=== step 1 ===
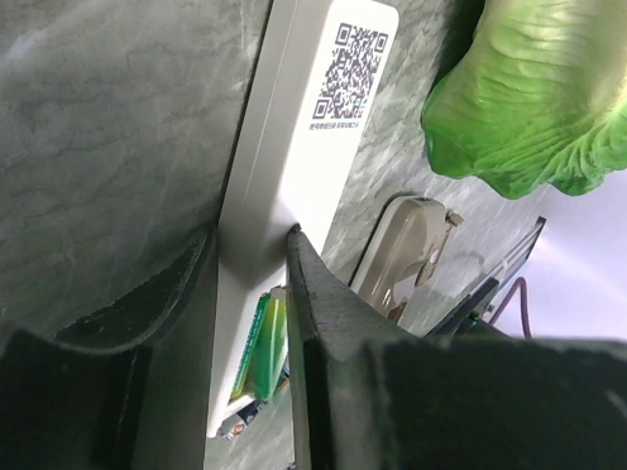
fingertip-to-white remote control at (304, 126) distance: 1.6 inches.
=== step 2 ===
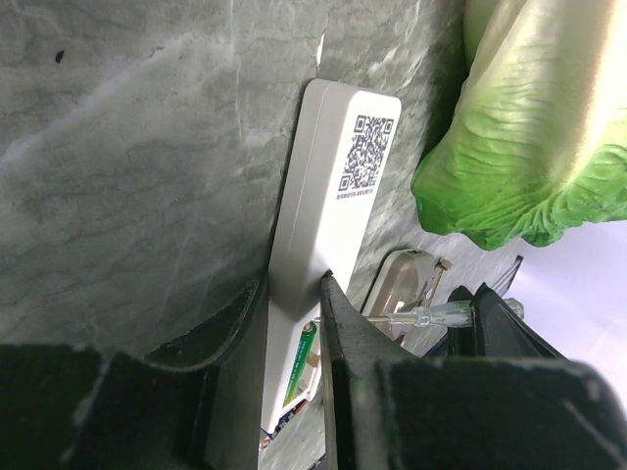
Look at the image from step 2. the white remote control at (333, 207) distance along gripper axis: 0.4 inches.
